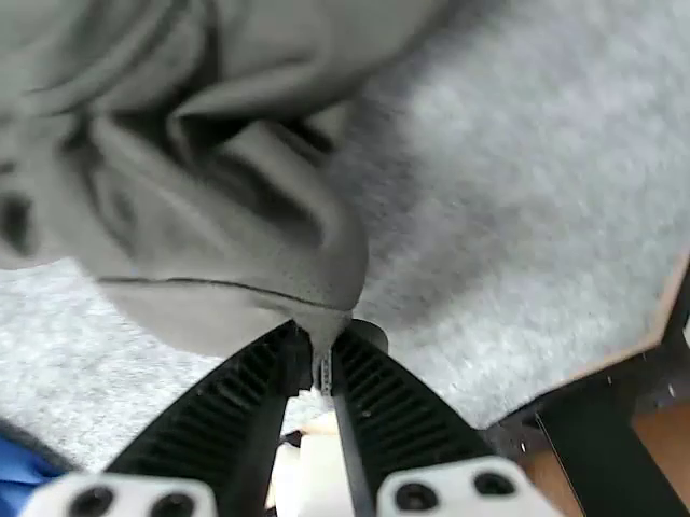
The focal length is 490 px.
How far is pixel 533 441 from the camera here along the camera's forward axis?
0.259 m

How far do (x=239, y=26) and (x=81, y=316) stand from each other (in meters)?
0.151

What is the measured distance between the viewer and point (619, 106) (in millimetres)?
185

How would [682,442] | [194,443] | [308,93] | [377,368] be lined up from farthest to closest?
[682,442] → [308,93] → [377,368] → [194,443]

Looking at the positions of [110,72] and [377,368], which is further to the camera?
[110,72]

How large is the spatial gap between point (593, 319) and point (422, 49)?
145 mm

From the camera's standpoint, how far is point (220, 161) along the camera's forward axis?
16.2cm

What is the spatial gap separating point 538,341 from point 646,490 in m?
0.071

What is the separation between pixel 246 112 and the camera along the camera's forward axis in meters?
0.170

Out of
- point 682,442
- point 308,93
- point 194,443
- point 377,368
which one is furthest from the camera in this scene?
point 682,442

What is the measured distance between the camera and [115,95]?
0.175 m

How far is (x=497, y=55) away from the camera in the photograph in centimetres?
17.8

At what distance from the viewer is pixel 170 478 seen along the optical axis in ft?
0.257

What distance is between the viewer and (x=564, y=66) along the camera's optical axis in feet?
0.587

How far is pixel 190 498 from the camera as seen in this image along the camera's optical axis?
0.071 meters

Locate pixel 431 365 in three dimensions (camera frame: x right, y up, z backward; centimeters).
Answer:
(4.9, -5.5, -24.1)

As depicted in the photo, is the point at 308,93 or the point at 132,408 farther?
the point at 132,408

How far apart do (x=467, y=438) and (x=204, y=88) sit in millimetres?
143

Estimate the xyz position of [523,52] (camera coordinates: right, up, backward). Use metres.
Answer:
(0.069, 0.072, -0.177)

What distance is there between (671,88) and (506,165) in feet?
0.209

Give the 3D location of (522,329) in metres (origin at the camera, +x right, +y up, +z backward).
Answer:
(0.089, -0.036, -0.230)

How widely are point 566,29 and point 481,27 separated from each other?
0.098 ft

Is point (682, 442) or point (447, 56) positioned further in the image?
point (682, 442)
